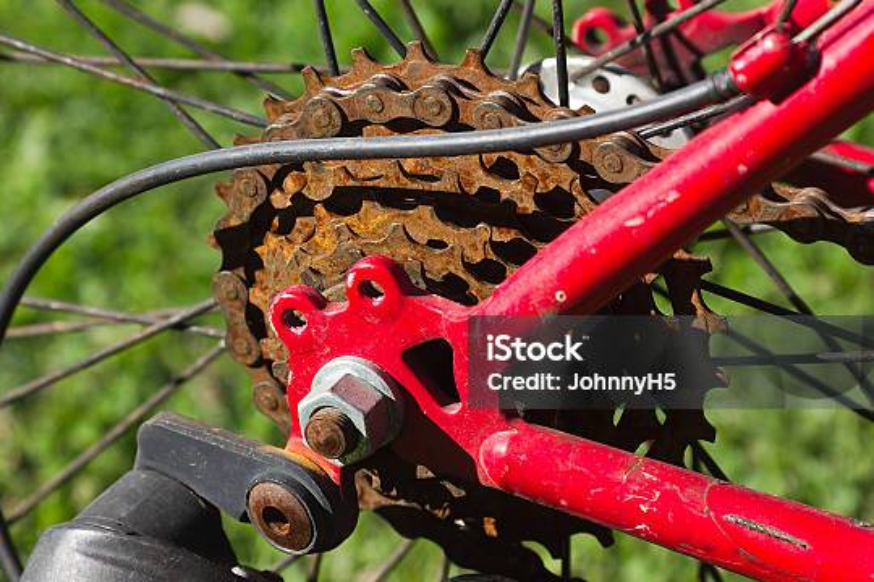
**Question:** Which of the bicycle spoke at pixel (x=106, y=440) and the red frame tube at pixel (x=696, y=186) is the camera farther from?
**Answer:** bicycle spoke

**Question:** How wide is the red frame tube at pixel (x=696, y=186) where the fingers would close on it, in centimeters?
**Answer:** 1.4

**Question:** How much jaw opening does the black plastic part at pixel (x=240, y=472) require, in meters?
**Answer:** 0.016

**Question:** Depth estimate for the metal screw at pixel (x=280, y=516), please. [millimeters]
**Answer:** 482

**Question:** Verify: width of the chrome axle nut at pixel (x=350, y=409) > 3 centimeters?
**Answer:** no

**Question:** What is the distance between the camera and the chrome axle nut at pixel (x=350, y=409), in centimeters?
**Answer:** 46.9

